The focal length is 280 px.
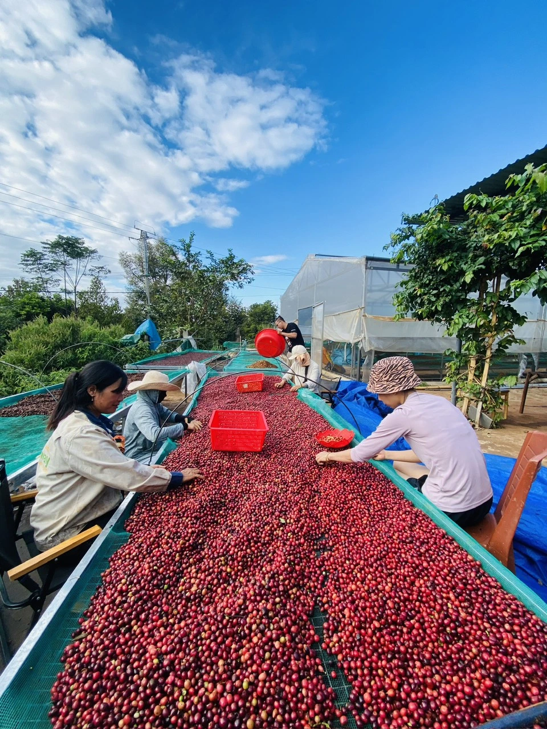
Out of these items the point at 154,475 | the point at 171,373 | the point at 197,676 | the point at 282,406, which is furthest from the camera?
the point at 171,373

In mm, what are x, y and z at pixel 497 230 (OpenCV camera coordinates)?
(2929, -1746, 3596)

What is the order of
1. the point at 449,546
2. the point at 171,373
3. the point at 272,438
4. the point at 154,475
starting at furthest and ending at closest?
1. the point at 171,373
2. the point at 272,438
3. the point at 154,475
4. the point at 449,546

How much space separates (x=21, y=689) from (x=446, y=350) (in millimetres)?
5362

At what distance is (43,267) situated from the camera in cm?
2155

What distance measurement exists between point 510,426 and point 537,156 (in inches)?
161

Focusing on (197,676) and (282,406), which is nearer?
(197,676)

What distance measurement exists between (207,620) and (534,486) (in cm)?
295

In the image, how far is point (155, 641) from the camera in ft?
2.90

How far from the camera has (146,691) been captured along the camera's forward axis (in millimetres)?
758

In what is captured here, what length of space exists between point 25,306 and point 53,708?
57.4ft

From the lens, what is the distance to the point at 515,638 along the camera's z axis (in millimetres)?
885

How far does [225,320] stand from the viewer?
56.0ft

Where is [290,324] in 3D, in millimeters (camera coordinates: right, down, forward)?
(315, -719, 4996)

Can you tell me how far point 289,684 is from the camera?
795 mm

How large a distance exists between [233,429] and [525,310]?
8960 mm

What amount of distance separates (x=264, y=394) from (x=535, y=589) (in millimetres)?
3114

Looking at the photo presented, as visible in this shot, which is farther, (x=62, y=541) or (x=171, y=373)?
(x=171, y=373)

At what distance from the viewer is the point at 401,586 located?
1069mm

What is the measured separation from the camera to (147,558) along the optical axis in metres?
1.18

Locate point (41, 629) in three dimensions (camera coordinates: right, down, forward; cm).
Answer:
(-74, 85, 88)

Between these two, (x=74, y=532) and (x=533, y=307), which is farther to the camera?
(x=533, y=307)

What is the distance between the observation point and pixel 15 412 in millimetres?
4379
